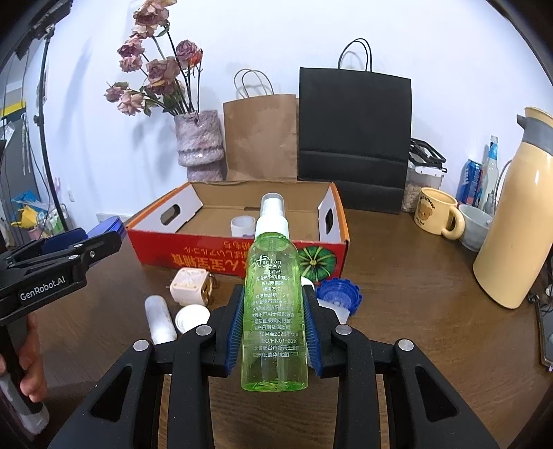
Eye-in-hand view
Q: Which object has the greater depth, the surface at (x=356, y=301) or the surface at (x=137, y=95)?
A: The surface at (x=137, y=95)
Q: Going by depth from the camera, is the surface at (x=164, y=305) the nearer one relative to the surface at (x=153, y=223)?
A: Yes
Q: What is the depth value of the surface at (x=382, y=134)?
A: ~36.9 centimetres
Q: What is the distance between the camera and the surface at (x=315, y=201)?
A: ~43.4 centimetres
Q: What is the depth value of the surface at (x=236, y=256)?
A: ~25.7 centimetres
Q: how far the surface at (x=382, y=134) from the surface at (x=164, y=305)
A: ~48.7 centimetres
